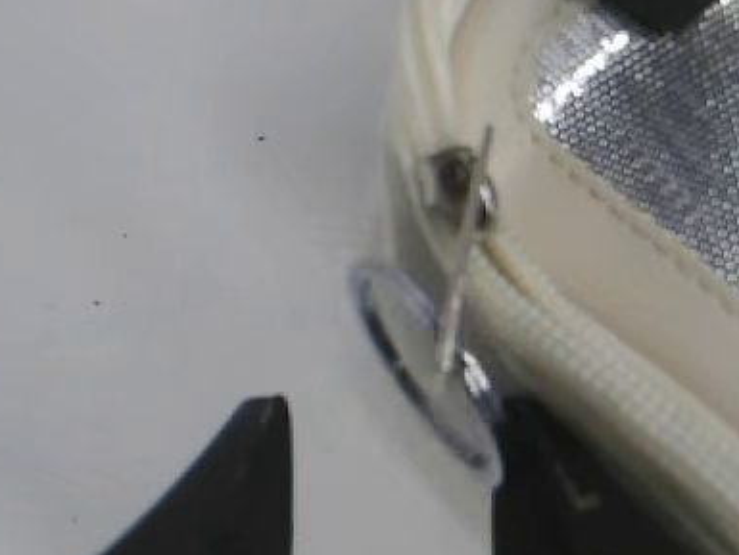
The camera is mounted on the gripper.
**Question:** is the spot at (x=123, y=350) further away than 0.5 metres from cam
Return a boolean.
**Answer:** False

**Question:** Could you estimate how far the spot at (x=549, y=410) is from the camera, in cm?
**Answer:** 10.8 centimetres.

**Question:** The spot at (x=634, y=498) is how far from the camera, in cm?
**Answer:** 10.1 centimetres.

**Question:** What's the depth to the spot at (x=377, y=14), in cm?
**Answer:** 26.0 centimetres.

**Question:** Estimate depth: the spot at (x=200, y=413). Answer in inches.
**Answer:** 8.3 inches.

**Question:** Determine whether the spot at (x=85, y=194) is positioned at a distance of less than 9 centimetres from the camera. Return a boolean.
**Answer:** False

